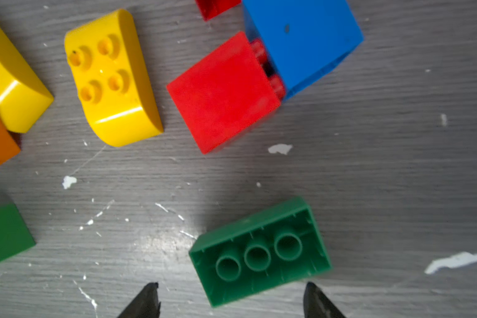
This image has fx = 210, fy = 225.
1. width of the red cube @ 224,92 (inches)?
1.5 inches
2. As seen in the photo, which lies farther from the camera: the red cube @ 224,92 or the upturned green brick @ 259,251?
The upturned green brick
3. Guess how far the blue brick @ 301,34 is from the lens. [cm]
7.8 centimetres
